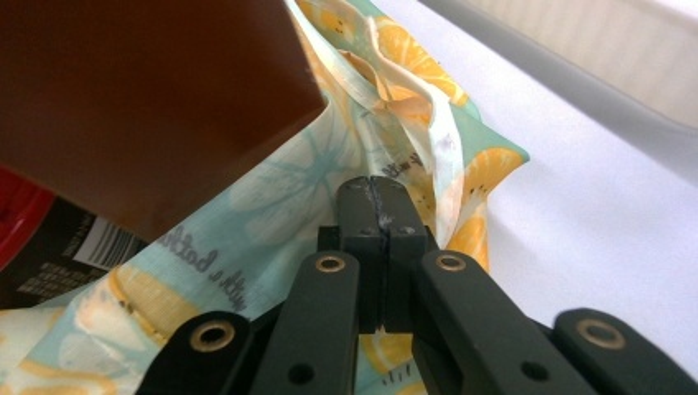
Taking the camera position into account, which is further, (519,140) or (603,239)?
(519,140)

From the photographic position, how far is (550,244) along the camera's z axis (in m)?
0.11

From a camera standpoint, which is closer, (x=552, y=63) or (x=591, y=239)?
(x=591, y=239)

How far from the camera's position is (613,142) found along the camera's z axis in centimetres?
12.3

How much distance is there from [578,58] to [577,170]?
47 millimetres

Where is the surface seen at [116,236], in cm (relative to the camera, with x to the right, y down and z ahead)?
(-7.2, 1.2, 11.1)

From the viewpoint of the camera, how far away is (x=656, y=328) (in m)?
0.10

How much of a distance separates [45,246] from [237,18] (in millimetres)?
81

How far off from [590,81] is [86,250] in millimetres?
183

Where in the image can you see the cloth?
[272,214]

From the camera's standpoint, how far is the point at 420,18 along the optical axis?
6.91 inches

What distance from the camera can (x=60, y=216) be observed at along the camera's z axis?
0.314 ft

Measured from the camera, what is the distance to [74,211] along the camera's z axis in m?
0.10

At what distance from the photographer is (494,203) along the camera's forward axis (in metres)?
0.12

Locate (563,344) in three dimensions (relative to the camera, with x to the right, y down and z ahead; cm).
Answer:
(3.4, 2.3, 5.6)

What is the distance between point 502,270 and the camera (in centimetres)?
11.2

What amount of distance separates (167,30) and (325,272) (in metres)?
0.05

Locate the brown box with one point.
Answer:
(148, 99)
